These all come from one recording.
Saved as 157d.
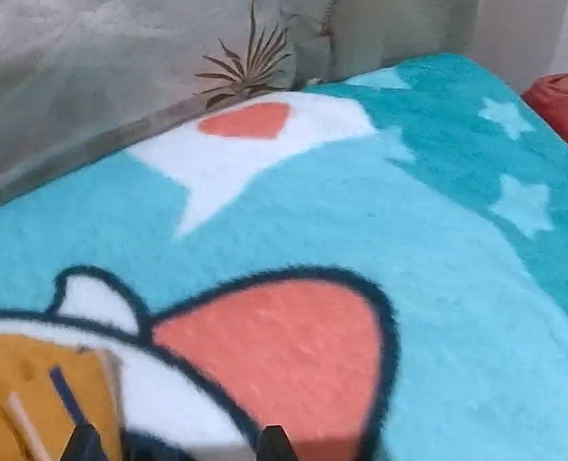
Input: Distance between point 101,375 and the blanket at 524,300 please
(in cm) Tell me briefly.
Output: Estimated: 21.8 cm.
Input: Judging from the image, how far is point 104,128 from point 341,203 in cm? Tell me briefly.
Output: Around 15.0 cm, point to point.
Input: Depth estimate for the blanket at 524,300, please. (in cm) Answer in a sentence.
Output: I'd estimate 20.3 cm.
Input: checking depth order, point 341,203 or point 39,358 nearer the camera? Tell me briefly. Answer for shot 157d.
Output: Going with point 39,358.
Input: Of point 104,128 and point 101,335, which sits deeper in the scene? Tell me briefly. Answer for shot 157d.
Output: Point 104,128, by depth.
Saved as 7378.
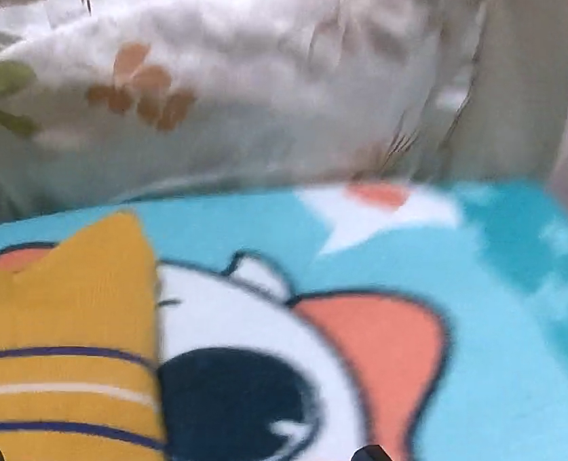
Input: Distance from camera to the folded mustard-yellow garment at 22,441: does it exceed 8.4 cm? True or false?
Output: true
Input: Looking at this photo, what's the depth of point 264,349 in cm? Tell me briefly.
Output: Roughly 26.5 cm from the viewpoint.
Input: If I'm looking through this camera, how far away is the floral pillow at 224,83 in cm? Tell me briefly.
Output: Looks like 31.1 cm.
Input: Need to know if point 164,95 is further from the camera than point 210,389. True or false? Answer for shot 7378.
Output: true
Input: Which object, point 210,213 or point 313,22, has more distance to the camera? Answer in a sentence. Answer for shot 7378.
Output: My answer is point 210,213.
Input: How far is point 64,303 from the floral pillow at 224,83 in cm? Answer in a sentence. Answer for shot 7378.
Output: I'd say 20.2 cm.
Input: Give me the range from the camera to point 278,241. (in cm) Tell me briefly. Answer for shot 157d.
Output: 21.7 cm.
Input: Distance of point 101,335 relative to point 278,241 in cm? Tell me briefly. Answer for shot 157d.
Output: Estimated: 10.1 cm.
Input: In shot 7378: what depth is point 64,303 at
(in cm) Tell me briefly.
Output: Somewhere near 21.3 cm.
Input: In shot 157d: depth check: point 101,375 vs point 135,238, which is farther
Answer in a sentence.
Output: Point 135,238 is deeper.
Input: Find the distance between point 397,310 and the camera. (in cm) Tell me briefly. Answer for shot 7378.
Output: 30.1 cm.
